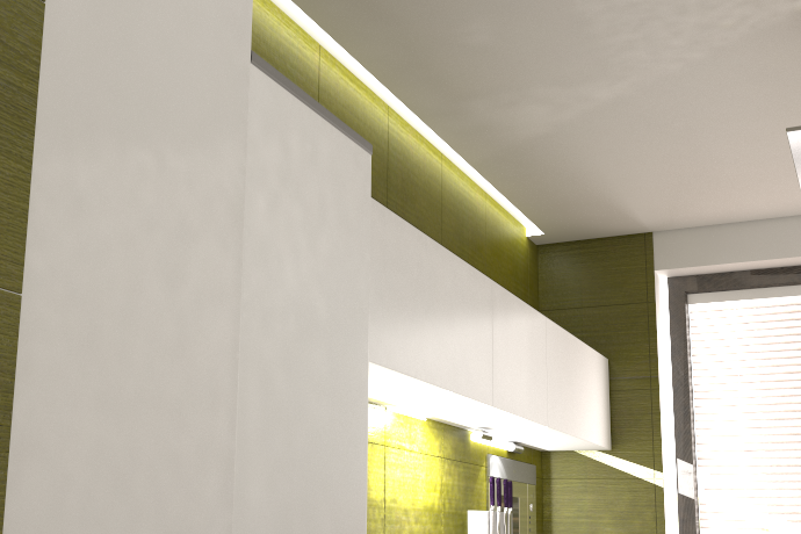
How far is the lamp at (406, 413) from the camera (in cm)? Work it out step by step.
Edge pixels: (387, 409), (425, 417)
Actual span ≈ 13.7 cm
Apparent span = √((425 - 387)² + (417 - 409)²) = 39 px
Focal length ≈ 1030 px
Distance = focal length × actual span / apparent span = 1030 × 13.7 / 39 = 361.8 cm
